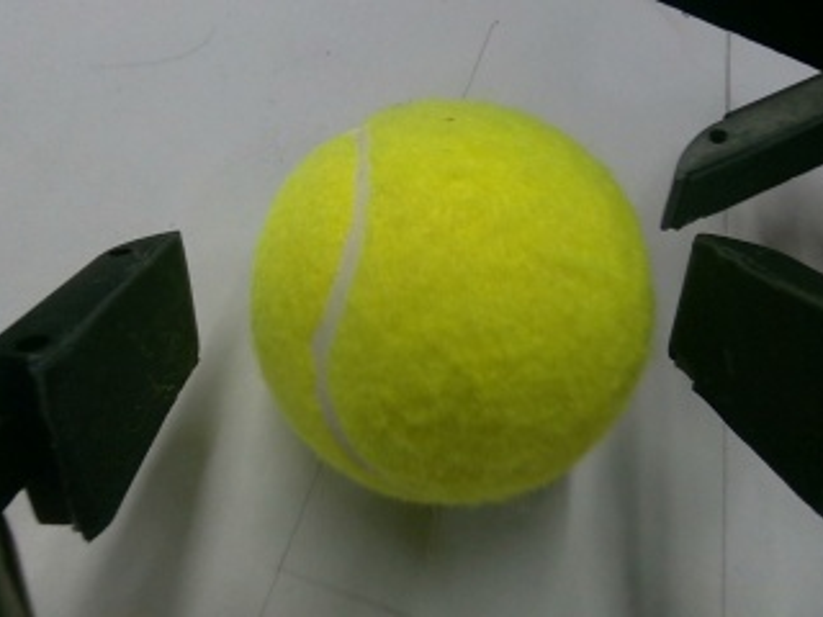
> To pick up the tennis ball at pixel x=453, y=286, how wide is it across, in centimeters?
about 5.7 centimeters
